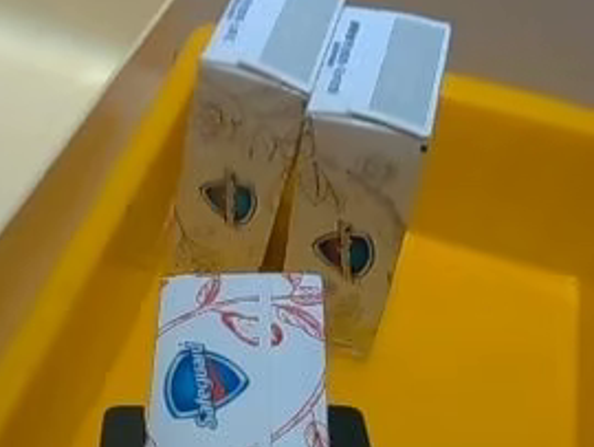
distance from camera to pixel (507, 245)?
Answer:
Estimated at 35.6 centimeters.
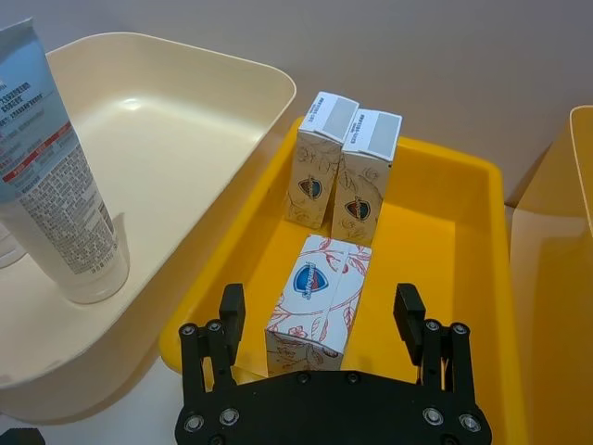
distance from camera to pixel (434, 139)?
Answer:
Estimated at 36.6 centimeters.
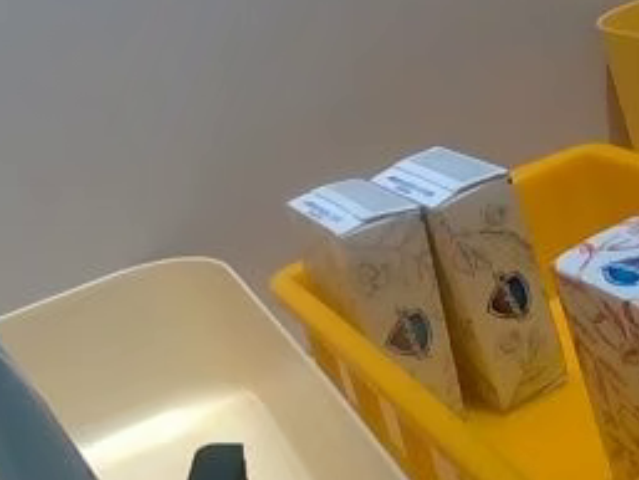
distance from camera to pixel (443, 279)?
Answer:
Estimated at 38.7 centimeters.
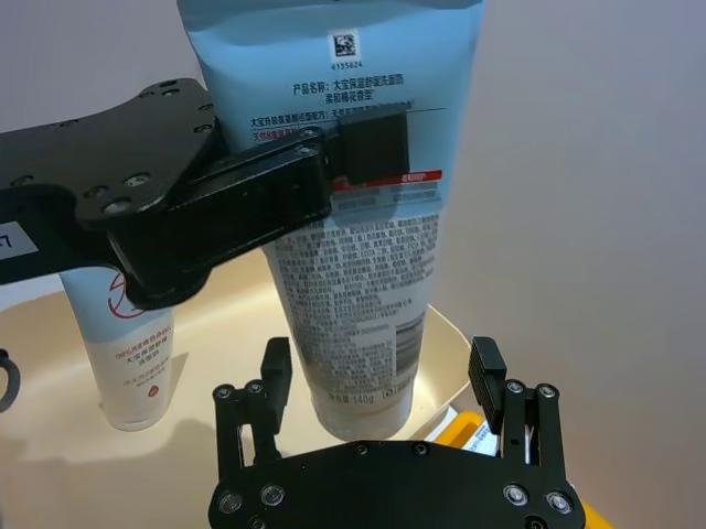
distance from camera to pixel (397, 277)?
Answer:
Estimated at 15.2 centimeters.
